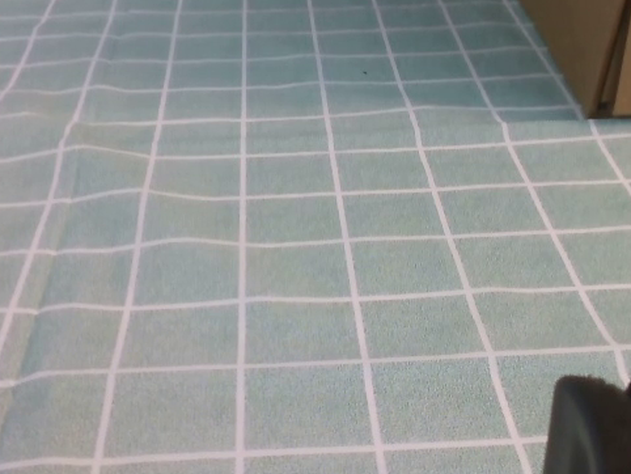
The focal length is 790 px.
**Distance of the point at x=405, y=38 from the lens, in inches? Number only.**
21.8

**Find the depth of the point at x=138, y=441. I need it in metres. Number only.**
0.280

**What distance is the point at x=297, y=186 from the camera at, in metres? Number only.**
0.409

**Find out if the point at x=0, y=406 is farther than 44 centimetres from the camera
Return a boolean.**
false

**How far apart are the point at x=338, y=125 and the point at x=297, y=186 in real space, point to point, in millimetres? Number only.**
67

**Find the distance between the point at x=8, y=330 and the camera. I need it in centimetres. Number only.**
32.7

